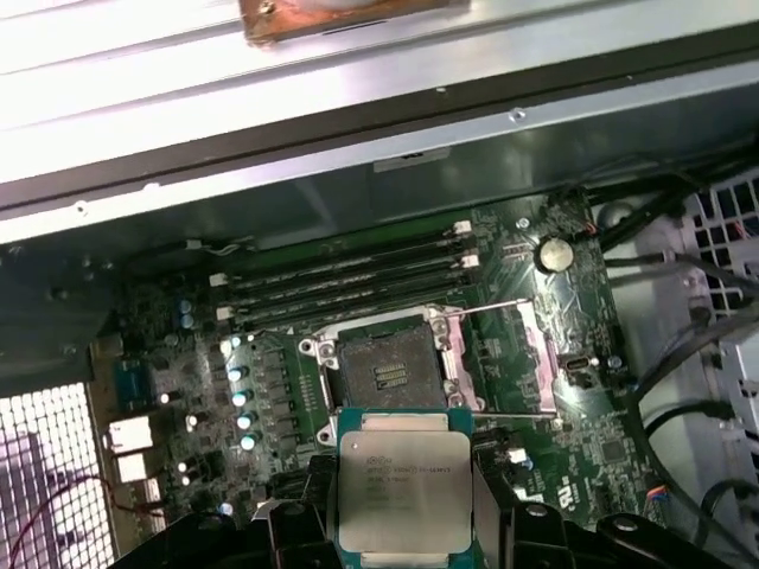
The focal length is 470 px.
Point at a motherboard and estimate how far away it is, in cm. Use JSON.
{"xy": [478, 323], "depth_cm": 28.7}
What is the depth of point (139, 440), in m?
0.259
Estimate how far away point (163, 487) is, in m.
0.275
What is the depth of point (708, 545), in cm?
27.2
